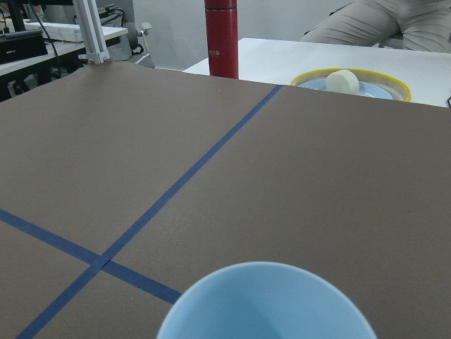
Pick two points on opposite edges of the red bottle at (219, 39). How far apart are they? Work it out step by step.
Real span: about 6.1 cm
Edges: (207, 39), (238, 39)
Apparent span = 238 - 207 = 31 px
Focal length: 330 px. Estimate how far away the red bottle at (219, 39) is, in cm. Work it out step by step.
Depth = focal length * real span / apparent span = 330 * 6.1 / 31 = 64.9 cm
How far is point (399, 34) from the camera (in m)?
1.291
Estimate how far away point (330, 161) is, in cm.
35.3
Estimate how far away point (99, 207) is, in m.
0.310
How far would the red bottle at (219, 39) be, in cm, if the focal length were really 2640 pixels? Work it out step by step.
Depth = focal length * real span / apparent span = 2640 * 6.1 / 31 = 519.5 cm
